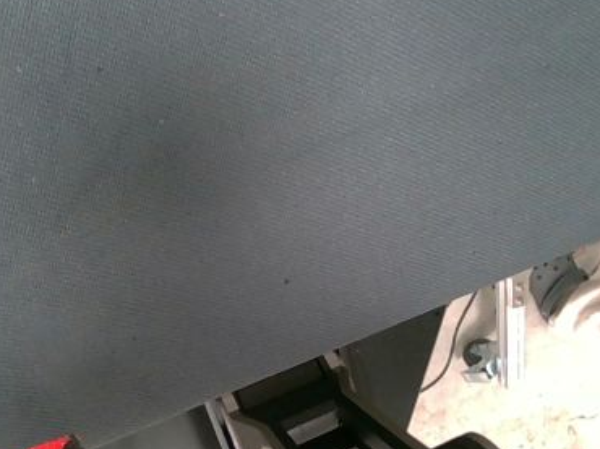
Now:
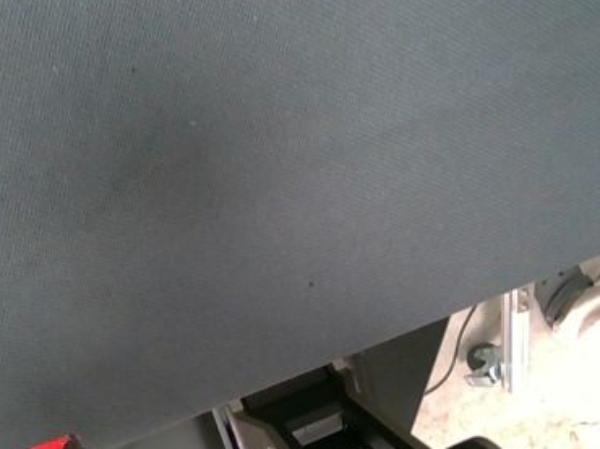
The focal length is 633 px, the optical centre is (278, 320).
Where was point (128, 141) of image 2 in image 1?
[96, 141]
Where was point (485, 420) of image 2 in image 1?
[483, 416]
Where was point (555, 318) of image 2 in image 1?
[550, 312]
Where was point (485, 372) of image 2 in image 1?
[482, 367]
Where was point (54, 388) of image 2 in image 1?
[29, 389]
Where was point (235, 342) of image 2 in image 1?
[211, 341]
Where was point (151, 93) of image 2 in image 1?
[118, 92]
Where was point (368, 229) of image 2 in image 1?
[343, 225]
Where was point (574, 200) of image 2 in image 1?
[551, 193]
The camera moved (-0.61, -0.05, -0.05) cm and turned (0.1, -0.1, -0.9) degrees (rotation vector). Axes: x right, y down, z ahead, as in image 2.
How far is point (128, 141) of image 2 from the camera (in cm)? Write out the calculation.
In image 1: (96, 141)
Lens distortion: small
With the camera's turn undone = (96, 141) rotated by (-0.1, 0.1, 0.9) degrees = (100, 139)
Parallax in x = 100 - 128 = -28 px
Pixels from centre = 100 - 278 = -178 px
Depth = (focal length * move right - pixels from centre * move ahead) / parallax = (633 * (-0.61) - (-178) * (-0.05)) / (-28) = (-386.13 - 8.9) / (-28) = -395.03 / (-28) = 14.1 cm
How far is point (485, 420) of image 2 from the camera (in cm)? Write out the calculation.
In image 1: (483, 416)
Lens distortion: small
With the camera's turn undone = (483, 416) rotated by (-0.1, 0.1, 0.9) degrees = (483, 420)
Parallax in x = 483 - 485 = -2 px, too small to triangulate
Depth ~ 137.0 cm
